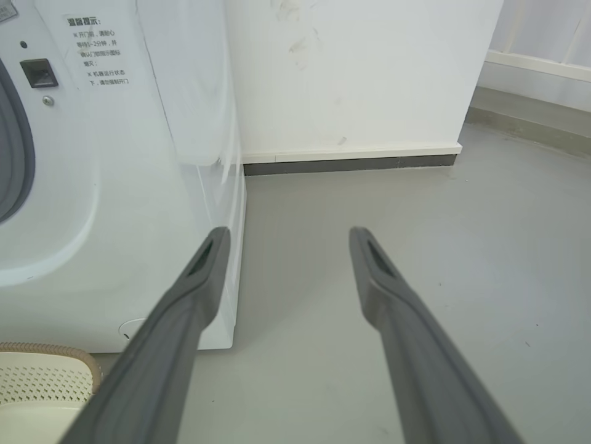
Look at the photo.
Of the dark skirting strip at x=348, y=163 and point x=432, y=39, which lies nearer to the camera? point x=432, y=39
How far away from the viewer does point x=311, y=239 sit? about 30.5 inches
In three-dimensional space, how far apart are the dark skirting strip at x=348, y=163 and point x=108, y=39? about 32.5 inches
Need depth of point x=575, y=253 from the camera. about 28.4 inches
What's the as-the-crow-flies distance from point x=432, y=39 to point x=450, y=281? about 23.2 inches
